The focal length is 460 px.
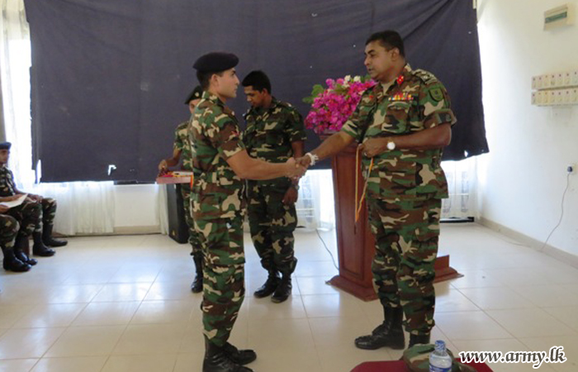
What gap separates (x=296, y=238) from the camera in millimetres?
4973

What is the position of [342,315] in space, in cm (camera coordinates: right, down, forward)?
(34, 83, 295)

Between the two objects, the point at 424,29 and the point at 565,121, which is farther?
the point at 424,29

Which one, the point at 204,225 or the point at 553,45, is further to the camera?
the point at 553,45

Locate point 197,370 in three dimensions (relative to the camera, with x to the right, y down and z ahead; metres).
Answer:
(-0.46, 0.93, 2.33)

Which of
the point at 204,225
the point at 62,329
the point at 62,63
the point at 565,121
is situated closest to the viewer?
the point at 204,225

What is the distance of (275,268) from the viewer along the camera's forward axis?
3.38 m

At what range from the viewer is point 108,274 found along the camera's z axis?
3906 millimetres

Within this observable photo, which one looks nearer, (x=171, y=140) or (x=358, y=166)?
(x=358, y=166)

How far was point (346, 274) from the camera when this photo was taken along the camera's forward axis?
11.2 ft

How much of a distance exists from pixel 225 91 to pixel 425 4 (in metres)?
3.36

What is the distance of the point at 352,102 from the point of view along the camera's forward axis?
10.2 feet

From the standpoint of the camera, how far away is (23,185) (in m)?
4.88

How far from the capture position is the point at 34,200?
4.41 m

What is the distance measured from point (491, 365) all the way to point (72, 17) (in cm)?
462

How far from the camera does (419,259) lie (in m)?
2.17

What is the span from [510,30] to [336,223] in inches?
110

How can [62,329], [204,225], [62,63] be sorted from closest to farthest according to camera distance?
1. [204,225]
2. [62,329]
3. [62,63]

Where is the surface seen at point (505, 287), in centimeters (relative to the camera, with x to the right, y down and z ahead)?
(159, 74, 337)

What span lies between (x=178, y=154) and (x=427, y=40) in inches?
113

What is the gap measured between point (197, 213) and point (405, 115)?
107cm

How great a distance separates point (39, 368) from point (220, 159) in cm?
147

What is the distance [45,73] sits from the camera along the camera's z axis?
457cm
